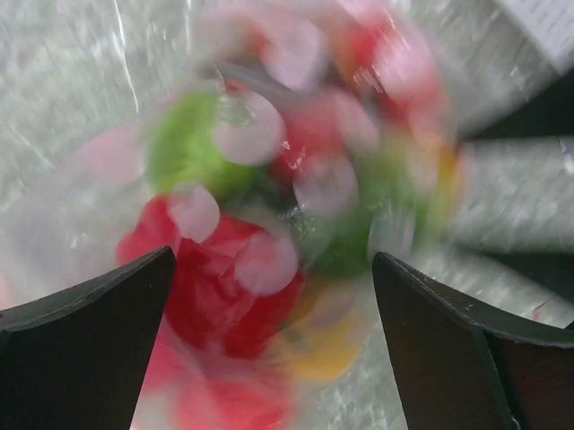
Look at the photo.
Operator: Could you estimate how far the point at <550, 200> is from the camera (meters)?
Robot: 0.288 m
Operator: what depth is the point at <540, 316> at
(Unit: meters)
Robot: 0.300 m
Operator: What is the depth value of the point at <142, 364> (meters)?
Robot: 0.120 m
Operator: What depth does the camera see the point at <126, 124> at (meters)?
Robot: 0.238 m
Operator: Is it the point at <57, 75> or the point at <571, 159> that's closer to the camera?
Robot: The point at <57, 75>
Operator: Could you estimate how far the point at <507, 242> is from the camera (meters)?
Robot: 0.287 m
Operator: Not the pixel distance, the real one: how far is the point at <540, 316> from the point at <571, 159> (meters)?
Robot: 0.136 m
